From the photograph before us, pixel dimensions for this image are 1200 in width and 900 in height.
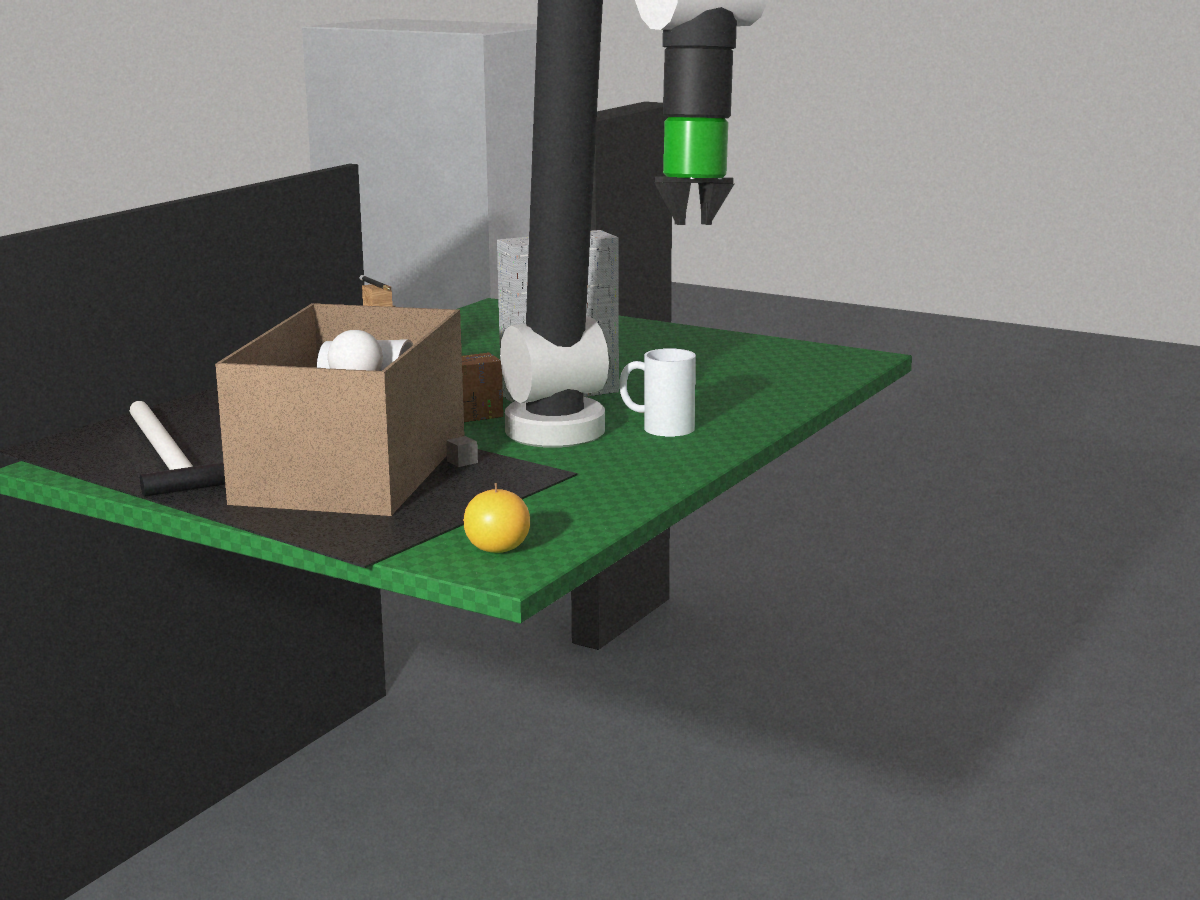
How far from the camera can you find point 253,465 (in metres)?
1.911

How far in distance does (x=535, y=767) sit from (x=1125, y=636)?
1378 mm

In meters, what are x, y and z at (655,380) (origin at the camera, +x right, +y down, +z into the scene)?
(0.072, -0.090, 2.160)

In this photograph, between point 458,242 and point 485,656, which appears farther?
point 458,242

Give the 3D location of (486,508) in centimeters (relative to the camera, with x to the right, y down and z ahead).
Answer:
(-12.0, 6.2, 176.2)

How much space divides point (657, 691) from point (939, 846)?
2.440 ft

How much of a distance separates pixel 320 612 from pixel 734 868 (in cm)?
92.7

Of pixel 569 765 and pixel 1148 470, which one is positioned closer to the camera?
pixel 569 765

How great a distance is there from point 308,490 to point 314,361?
1.018 ft

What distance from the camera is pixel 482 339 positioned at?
2664 mm

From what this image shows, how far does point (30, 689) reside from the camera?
2551 millimetres

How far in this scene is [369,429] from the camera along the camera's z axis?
1.867 metres

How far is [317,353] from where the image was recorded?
2175 mm

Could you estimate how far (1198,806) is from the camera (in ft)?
9.622

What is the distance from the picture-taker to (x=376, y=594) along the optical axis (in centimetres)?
328.1

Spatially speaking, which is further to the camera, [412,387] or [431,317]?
[431,317]

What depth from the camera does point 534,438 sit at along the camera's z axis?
7.000ft
